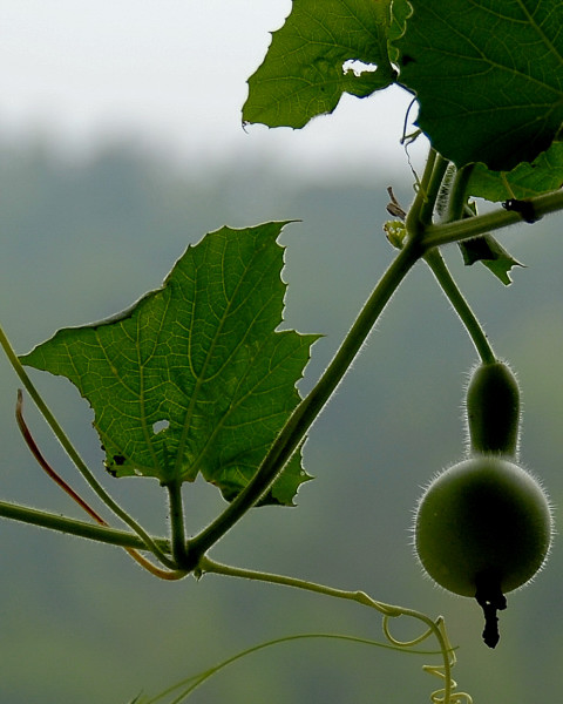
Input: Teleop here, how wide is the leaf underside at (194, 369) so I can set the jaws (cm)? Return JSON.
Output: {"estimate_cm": 7.0}
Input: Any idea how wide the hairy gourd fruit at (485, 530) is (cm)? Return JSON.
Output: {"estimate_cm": 3.0}
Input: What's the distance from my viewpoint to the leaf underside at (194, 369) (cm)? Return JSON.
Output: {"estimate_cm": 34.6}
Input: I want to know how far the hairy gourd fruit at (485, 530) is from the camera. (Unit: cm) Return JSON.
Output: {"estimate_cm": 32.8}
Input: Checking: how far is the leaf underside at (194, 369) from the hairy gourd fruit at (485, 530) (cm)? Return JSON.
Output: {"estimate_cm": 7.6}
